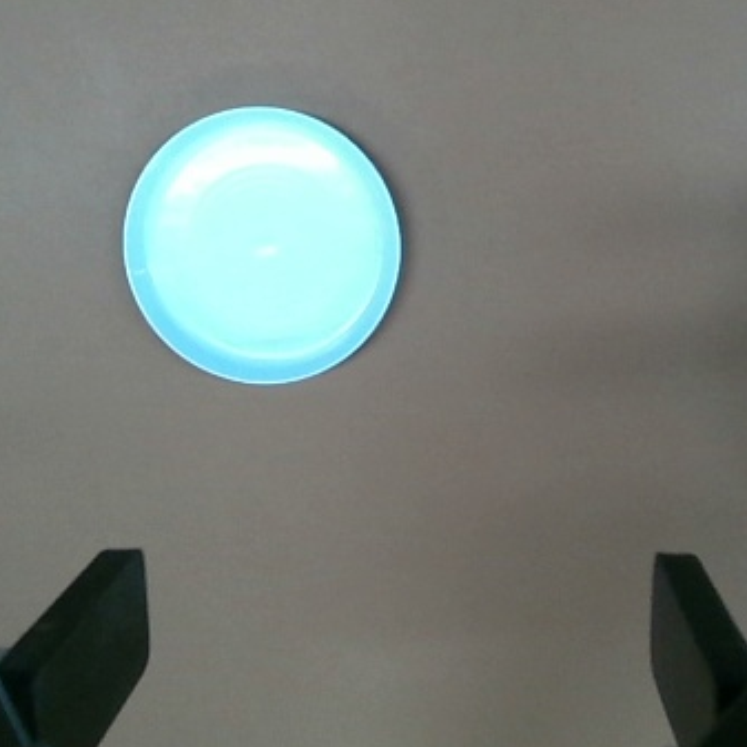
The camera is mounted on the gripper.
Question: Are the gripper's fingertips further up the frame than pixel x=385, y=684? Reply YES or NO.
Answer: YES

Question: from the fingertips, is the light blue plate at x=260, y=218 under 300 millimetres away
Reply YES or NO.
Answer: NO

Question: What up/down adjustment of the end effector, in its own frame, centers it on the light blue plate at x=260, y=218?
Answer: up by 65 millimetres

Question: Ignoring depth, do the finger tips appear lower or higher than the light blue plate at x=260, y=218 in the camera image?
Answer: lower

